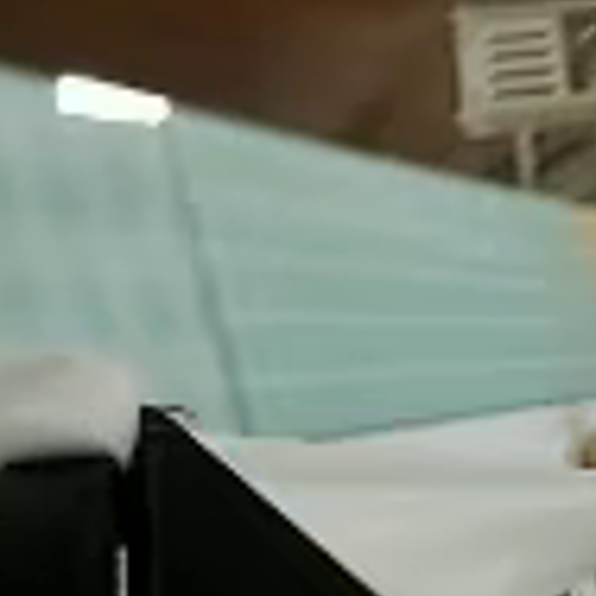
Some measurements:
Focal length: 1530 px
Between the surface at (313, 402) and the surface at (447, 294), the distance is 41 centimetres.
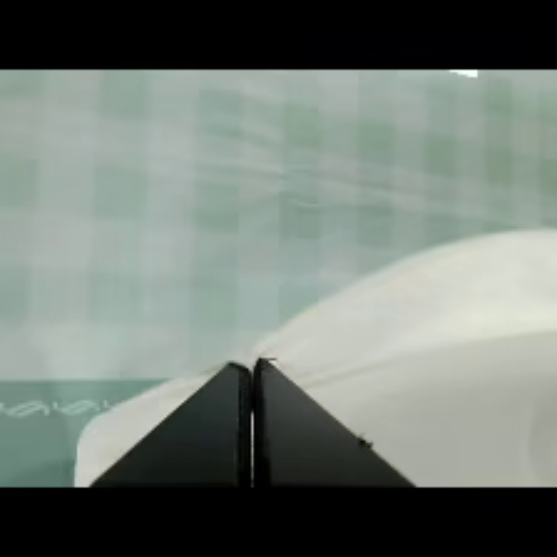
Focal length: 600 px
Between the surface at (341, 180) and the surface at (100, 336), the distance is 26 centimetres.
